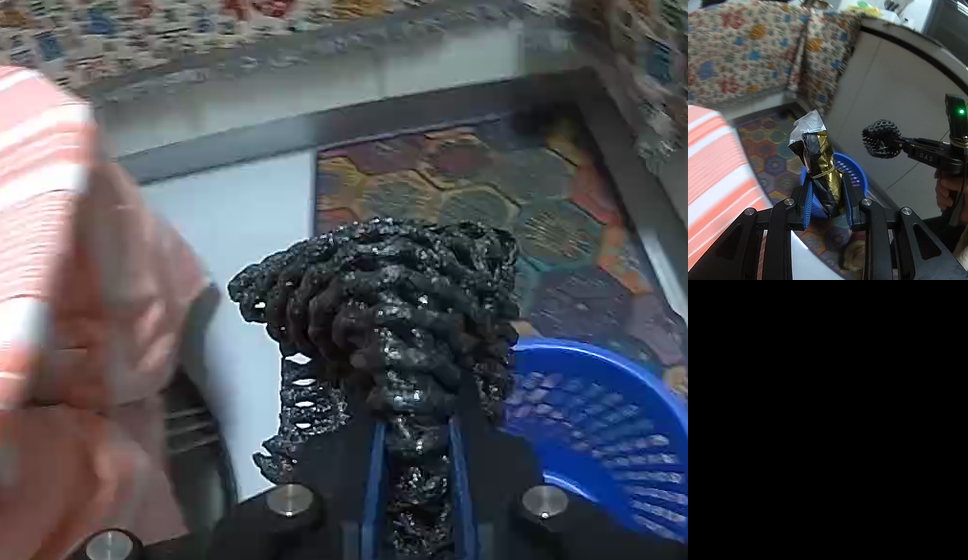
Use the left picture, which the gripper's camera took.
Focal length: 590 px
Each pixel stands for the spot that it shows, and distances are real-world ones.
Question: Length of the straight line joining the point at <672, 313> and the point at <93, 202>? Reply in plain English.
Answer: Around 66.7 cm, point to point.

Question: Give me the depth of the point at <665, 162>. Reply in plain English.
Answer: 61.2 cm from the camera.

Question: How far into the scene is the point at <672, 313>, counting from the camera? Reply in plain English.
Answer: I'd estimate 65.9 cm.

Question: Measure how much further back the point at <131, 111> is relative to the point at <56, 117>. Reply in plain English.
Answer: by 49.9 cm

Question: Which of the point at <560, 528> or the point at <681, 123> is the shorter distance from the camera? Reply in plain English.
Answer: Going with the point at <560, 528>.

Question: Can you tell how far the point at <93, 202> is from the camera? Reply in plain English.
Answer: That's 35.9 cm.

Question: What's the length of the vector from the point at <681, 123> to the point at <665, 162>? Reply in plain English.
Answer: Close to 11.0 cm.

